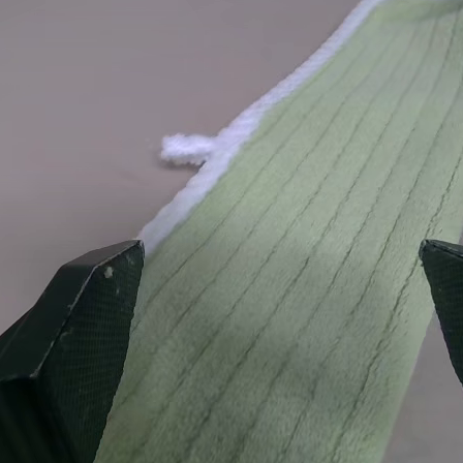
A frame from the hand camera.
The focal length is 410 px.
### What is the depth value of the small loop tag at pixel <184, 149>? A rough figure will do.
Approx. 20 cm.

